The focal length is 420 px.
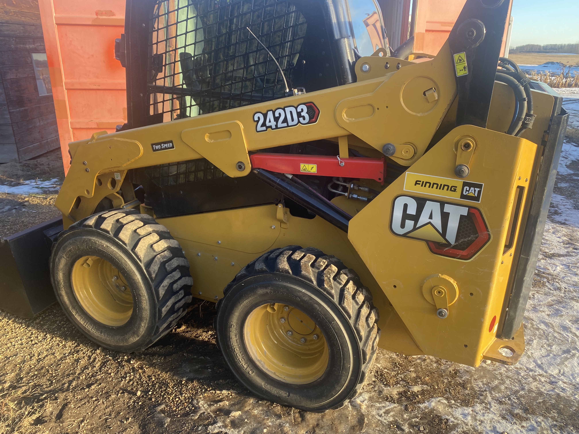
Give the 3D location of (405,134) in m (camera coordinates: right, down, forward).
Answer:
(0.58, -0.41, 2.11)

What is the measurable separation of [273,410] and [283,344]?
38 centimetres

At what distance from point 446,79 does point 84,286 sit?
106 inches

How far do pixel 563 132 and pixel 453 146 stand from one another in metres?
0.64

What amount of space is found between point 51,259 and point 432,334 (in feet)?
8.35

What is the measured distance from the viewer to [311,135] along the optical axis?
7.47 feet

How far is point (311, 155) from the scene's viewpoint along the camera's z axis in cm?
246

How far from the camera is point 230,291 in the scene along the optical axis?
94.9 inches

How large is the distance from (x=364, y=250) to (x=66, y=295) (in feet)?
7.00

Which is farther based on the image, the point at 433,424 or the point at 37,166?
the point at 37,166

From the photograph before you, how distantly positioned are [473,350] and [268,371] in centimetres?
113

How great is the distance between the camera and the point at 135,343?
282 cm

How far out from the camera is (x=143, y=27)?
2760mm

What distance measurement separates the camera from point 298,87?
2.49 m

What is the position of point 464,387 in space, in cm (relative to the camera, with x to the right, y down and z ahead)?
(113, 110, 274)

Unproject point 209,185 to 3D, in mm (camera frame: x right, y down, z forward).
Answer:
(-531, -211, 2814)

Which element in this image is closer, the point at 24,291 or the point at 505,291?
the point at 505,291

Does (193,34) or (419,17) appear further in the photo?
(419,17)

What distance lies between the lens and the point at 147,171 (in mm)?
2988

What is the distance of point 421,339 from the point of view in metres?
2.28

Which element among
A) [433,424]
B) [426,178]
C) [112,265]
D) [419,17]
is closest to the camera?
[426,178]

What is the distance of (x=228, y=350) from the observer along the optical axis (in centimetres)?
251

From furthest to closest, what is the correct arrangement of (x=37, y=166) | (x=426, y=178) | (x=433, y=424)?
1. (x=37, y=166)
2. (x=433, y=424)
3. (x=426, y=178)
